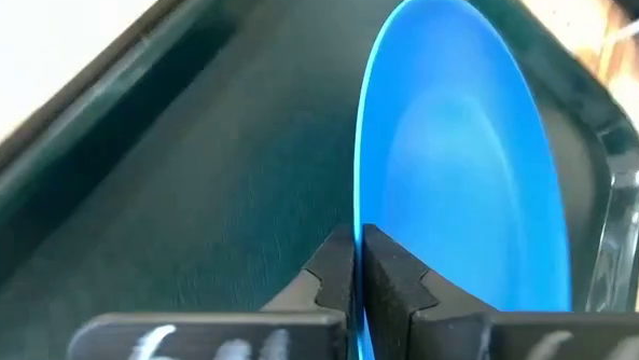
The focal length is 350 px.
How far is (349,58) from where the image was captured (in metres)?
0.208

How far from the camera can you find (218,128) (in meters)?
0.173

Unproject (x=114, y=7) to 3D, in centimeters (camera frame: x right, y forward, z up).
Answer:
(-8.6, 14.7, 7.3)

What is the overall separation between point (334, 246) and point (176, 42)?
5.41 inches

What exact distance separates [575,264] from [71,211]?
0.314m

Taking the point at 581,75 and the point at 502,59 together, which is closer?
the point at 502,59

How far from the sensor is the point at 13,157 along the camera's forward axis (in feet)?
0.413

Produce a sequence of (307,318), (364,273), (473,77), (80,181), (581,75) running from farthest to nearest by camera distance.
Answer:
(581,75) → (473,77) → (80,181) → (364,273) → (307,318)

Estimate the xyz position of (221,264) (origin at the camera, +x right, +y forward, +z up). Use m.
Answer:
(-0.046, 0.163, -0.039)

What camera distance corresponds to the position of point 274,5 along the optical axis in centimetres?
19.6

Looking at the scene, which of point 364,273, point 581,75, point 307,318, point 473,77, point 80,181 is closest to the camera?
point 307,318

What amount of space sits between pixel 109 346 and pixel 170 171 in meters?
0.136

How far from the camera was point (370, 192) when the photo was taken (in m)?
0.135

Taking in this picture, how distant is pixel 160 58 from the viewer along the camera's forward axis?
16.5cm

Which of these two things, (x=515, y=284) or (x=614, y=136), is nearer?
(x=515, y=284)

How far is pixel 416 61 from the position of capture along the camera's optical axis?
148 millimetres

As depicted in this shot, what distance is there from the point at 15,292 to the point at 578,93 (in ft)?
1.264

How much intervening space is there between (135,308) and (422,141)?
0.144 metres

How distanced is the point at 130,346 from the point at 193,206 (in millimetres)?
133

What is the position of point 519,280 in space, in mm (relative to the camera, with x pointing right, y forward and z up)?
(107, 182, -54)

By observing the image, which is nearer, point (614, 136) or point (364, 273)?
point (364, 273)

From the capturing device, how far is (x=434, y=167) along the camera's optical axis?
0.159m

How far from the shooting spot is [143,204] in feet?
0.514
